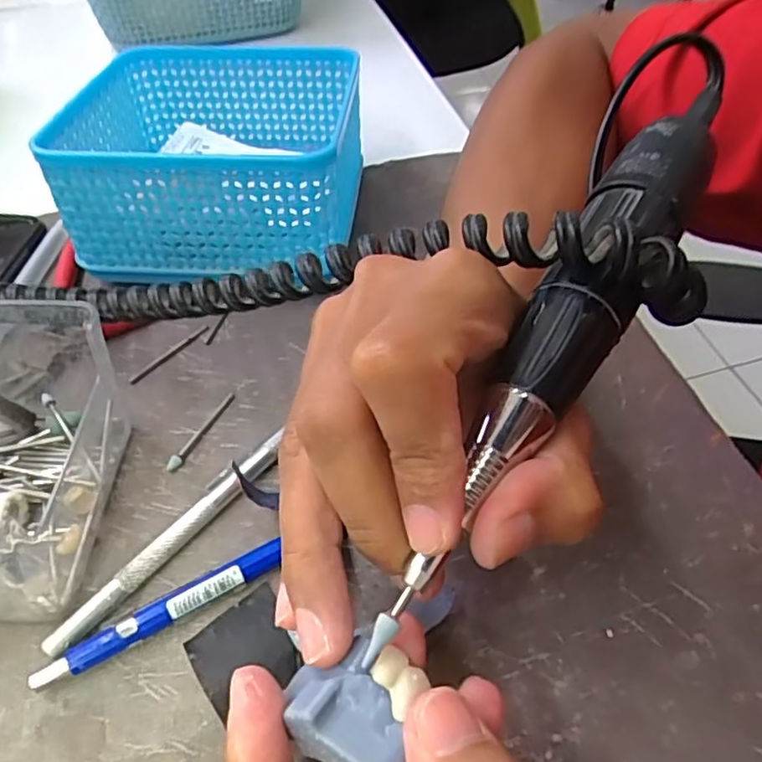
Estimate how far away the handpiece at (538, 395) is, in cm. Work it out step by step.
Opposite edges: (616, 106), (361, 667)
Actual span ≈ 16.2 cm
Span in the image = sqrt((616 - 361)^2 + (667 - 106)^2) = 616 px
Focal length ≈ 650 px
Depth = focal length * actual span / span in the image = 650 * 16.2 / 616 = 17.1 cm
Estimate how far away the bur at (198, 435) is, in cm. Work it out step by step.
Opposite edges: (234, 397), (167, 470)
Actual span ≈ 4.0 cm
Span in the image = sqrt((234 - 167)^2 + (470 - 397)^2) = 99 px
Depth = focal length * actual span / span in the image = 650 * 4.0 / 99 = 26.3 cm
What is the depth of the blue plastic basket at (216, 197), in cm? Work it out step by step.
Opposite edges: (35, 159), (363, 159)
Actual span ≈ 16.3 cm
Span in the image = 363 - 35 = 328 px
Depth = focal length * actual span / span in the image = 650 * 16.3 / 328 = 32.3 cm
